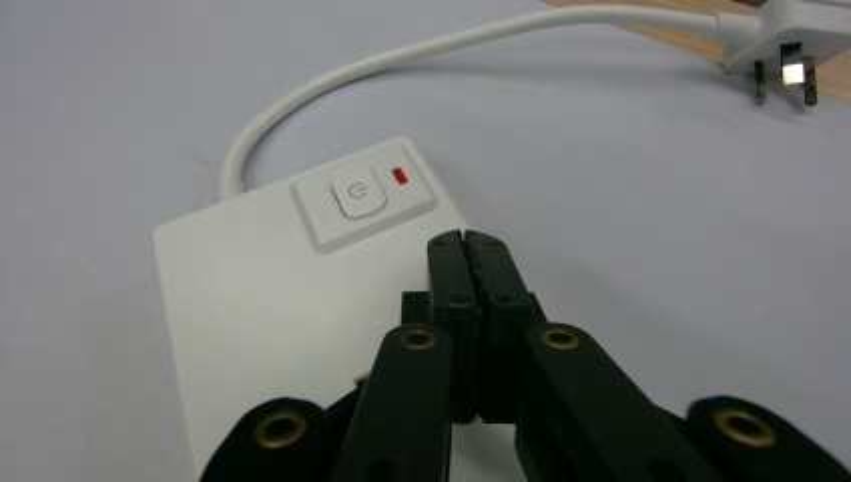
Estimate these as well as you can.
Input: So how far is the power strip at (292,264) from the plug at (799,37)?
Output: 20.5 cm
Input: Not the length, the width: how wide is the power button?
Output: 1.3 cm
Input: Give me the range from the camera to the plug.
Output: 16.7 cm
